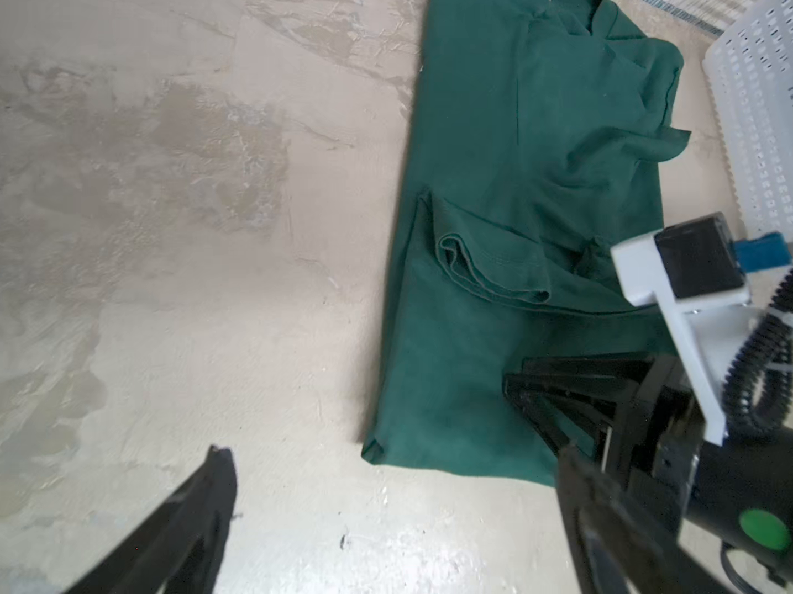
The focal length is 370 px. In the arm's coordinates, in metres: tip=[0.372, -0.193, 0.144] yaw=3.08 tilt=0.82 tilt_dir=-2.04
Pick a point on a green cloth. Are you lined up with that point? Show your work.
Green cloth: pixel (540, 139)
Where the gripper would land if lowered vertically: (303, 411)
Gap right in the image ≈ 0.191 m
Gap up in the image ≈ 0.202 m
Image right, in the arm's axes = (cos(yaw), sin(yaw)) = (cos(3.08), sin(3.08)) = (-0.998, 0.062)
Image up, in the arm's axes = (-sin(yaw), cos(yaw)) = (-0.062, -0.998)
Move = gap right × image right + gap up × image up = 0.191 × (-0.998, 0.062) + 0.202 × (-0.062, -0.998) = (-0.203, -0.190) m
Goal = tip + move = (0.372, -0.193) + (-0.203, -0.190) = (0.169, -0.383) m
Distance to move = √((-0.203)² + (-0.190)²) = 0.278 m
Lined up (within 0.02 m)? 0.278 ≥ 0.02, so no
